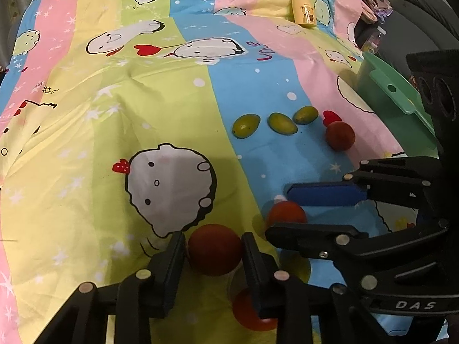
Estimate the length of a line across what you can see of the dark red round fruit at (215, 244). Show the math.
Physical span ≈ 3.0 cm
Edge pixels: (215, 224), (215, 276)
Span in the image = 276 − 224 = 52 px
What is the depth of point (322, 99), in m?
0.204
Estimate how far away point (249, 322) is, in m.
0.092
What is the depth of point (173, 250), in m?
0.095
